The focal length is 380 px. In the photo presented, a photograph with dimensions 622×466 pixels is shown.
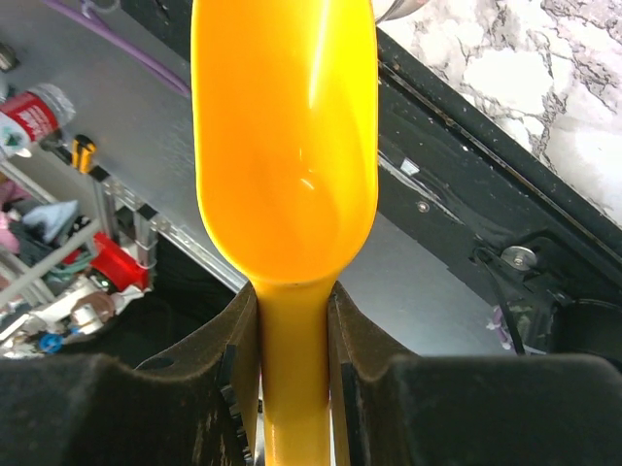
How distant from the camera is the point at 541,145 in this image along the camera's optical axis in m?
0.274

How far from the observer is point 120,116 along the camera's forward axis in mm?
555

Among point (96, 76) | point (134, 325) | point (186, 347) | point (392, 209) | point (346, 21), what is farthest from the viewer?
point (134, 325)

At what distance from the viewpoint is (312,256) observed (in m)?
0.123

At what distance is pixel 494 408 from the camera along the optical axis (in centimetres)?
3.1

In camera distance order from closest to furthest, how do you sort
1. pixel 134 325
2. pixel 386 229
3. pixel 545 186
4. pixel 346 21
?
pixel 346 21, pixel 545 186, pixel 386 229, pixel 134 325

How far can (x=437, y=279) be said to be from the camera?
430 millimetres

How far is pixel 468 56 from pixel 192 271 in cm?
78.4

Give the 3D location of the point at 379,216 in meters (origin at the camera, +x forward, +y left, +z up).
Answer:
(0.409, -0.070, 0.021)

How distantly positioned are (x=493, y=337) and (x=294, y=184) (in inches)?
16.16

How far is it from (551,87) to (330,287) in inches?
8.80

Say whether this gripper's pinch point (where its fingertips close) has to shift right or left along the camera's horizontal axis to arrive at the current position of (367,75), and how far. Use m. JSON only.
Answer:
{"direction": "right", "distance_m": 0.023}

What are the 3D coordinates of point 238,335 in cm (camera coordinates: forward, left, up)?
(9.0, 1.8, -2.3)

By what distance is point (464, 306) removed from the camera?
1.439 ft

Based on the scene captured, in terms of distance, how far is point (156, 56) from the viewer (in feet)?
1.379

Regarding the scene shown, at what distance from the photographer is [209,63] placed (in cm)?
12.0

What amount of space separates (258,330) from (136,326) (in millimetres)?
1002

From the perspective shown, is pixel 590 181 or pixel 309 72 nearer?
pixel 309 72

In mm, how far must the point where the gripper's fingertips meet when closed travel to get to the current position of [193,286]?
890

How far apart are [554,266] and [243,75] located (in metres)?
0.327

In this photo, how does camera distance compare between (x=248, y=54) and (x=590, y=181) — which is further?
(x=590, y=181)

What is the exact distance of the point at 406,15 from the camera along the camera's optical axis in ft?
0.858

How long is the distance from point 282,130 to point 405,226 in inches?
11.46

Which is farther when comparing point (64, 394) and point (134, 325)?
point (134, 325)

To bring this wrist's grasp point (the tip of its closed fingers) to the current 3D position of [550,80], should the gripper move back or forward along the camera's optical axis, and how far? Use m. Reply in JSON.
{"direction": "forward", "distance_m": 0.094}

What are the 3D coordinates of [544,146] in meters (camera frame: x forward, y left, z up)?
(0.273, -0.167, 0.065)

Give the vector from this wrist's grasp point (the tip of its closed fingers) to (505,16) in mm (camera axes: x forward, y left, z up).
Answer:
(83, -124, 155)
